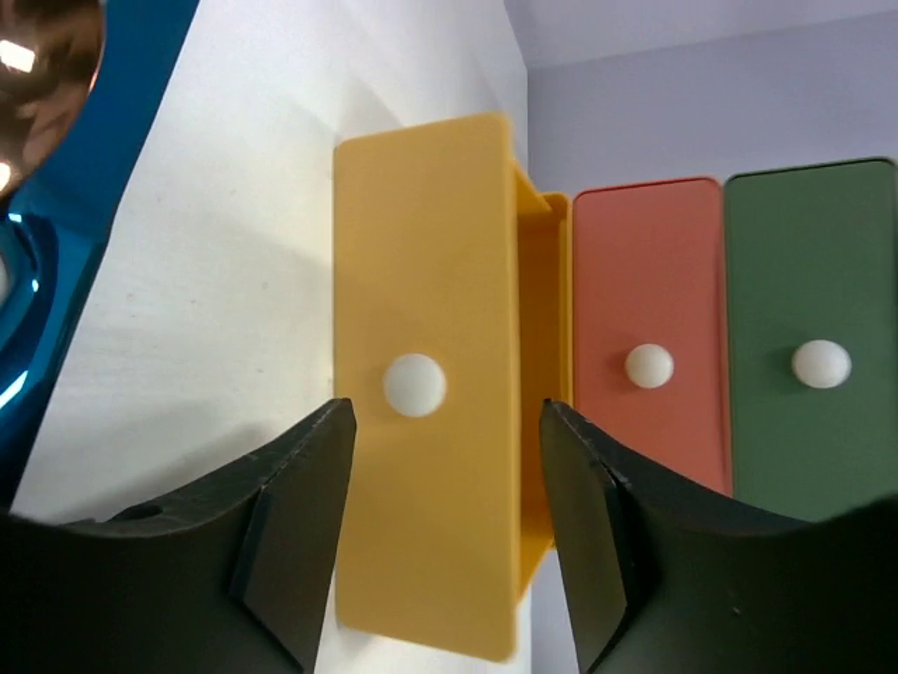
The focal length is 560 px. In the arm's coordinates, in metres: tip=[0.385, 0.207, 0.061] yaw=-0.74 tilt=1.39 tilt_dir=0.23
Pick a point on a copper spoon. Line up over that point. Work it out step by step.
Copper spoon: pixel (35, 70)
Going straight down, the gripper lands at: (265, 409)
Offset right in the picture ~ -0.088 m
Offset up in the picture ~ 0.055 m
Picture right, in the arm's axes = (cos(yaw), sin(yaw)) = (cos(-0.74), sin(-0.74)) = (0.738, -0.674)
Picture up, in the arm's axes = (-sin(yaw), cos(yaw)) = (0.674, 0.738)
Move = offset right * picture right + offset up * picture up = -0.088 * (0.738, -0.674) + 0.055 * (0.674, 0.738) = (-0.028, 0.100) m
Goal = tip + move = (0.385, 0.207) + (-0.028, 0.100) = (0.357, 0.307) m
Distance to move = sqrt((-0.028)**2 + 0.100**2) = 0.104 m
Lined up before moving (within 0.02 m)? 0.104 >= 0.02, so no
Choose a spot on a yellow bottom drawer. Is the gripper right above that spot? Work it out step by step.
Yellow bottom drawer: pixel (421, 281)
Going straight down, the gripper lands at: (265, 409)
Offset right in the picture ~ 0.033 m
Offset up in the picture ~ 0.042 m
Picture right, in the arm's axes = (cos(yaw), sin(yaw)) = (cos(-0.74), sin(-0.74)) = (0.738, -0.674)
Picture up, in the arm's axes = (-sin(yaw), cos(yaw)) = (0.674, 0.738)
Move = offset right * picture right + offset up * picture up = 0.033 * (0.738, -0.674) + 0.042 * (0.674, 0.738) = (0.053, 0.009) m
Goal = tip + move = (0.385, 0.207) + (0.053, 0.009) = (0.438, 0.216) m
Distance to move = sqrt(0.053**2 + 0.009**2) = 0.054 m
Lined up (within 0.02 m)? 0.054 >= 0.02, so no
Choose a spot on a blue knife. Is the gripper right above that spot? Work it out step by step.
Blue knife: pixel (86, 209)
Going straight down, the gripper lands at: (265, 409)
Offset right in the picture ~ -0.064 m
Offset up in the picture ~ 0.043 m
Picture right, in the arm's axes = (cos(yaw), sin(yaw)) = (cos(-0.74), sin(-0.74)) = (0.738, -0.674)
Picture up, in the arm's axes = (-sin(yaw), cos(yaw)) = (0.674, 0.738)
Move = offset right * picture right + offset up * picture up = -0.064 * (0.738, -0.674) + 0.043 * (0.674, 0.738) = (-0.018, 0.075) m
Goal = tip + move = (0.385, 0.207) + (-0.018, 0.075) = (0.367, 0.282) m
Distance to move = sqrt((-0.018)**2 + 0.075**2) = 0.077 m
Lined up (within 0.02 m)? 0.077 >= 0.02, so no
